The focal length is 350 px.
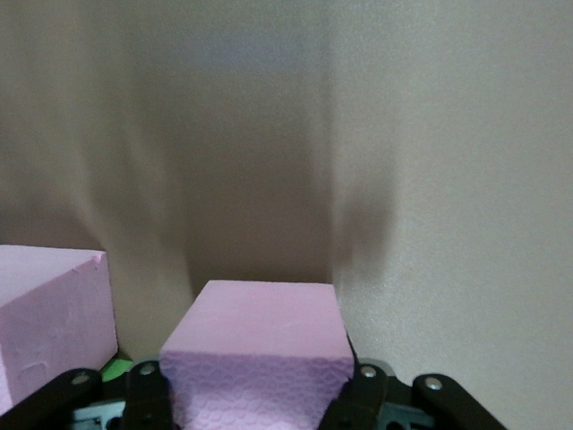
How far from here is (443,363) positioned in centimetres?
17.6

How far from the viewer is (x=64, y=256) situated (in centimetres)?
16.9

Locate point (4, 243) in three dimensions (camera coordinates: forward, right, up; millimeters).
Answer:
(181, -150, -13)

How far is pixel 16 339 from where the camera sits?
13.1 centimetres

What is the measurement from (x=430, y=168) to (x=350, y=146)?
0.04 metres

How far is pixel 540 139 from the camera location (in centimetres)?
14.5

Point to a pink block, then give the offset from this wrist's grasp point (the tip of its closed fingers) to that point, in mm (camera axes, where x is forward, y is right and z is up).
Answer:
[254, 345], offset (-54, -1, 22)

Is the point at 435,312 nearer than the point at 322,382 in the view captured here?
No

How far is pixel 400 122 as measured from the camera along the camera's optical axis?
14.9 centimetres

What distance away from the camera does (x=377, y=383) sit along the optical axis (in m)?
0.11

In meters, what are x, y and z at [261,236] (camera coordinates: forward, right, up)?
(0.167, -0.013, -0.008)

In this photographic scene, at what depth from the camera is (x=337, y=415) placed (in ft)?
0.28

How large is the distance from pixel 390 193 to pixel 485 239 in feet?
0.16

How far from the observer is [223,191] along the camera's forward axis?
163 millimetres

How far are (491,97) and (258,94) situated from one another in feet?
0.32

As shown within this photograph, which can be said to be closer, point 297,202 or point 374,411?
point 374,411

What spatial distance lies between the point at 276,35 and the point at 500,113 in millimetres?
99

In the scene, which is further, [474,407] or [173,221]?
[173,221]
